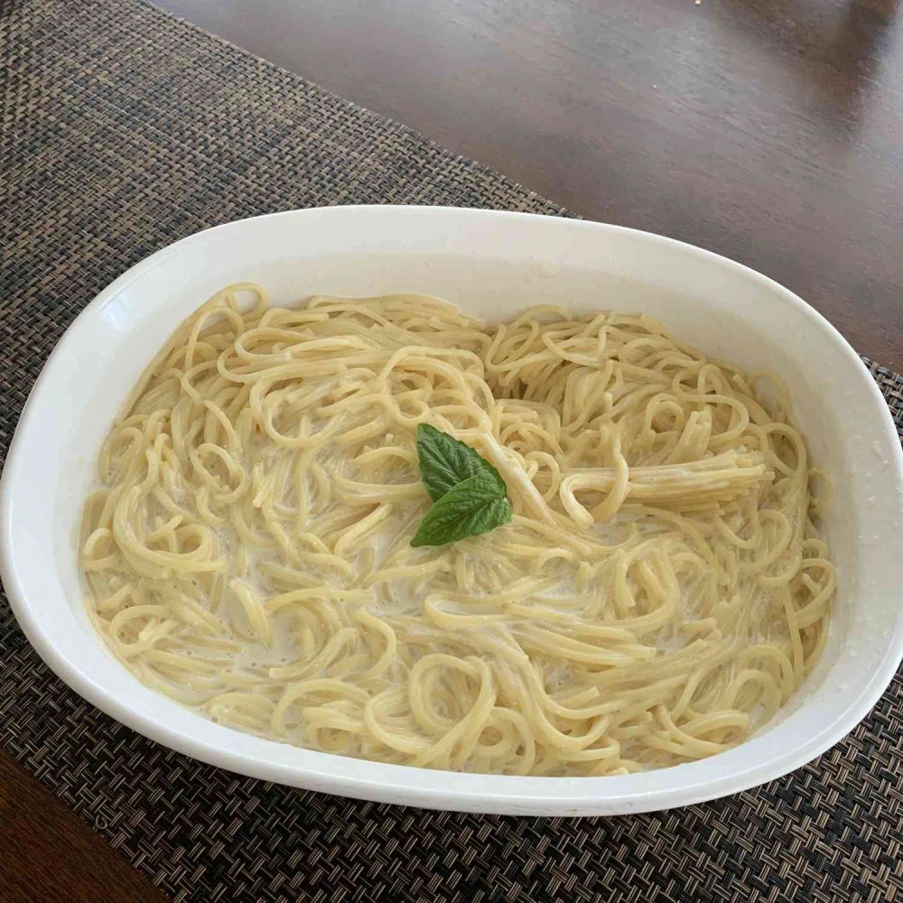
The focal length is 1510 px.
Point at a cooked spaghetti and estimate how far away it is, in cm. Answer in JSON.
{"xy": [498, 615], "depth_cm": 42.7}
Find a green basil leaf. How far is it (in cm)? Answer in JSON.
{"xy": [465, 512], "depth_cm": 43.2}
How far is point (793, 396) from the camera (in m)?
0.462
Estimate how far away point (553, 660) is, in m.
0.424
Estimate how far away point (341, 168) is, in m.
0.573
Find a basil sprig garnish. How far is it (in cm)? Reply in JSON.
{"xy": [458, 490], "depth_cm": 43.2}
